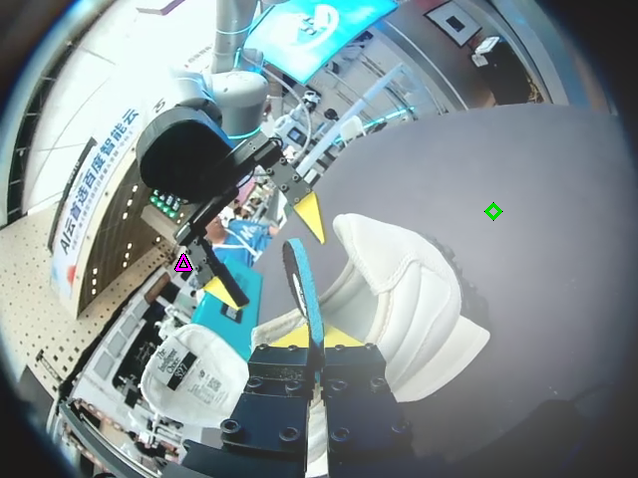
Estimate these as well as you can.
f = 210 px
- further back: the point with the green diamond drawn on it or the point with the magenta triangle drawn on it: The point with the magenta triangle drawn on it
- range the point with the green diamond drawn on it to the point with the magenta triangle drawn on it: 8210 mm
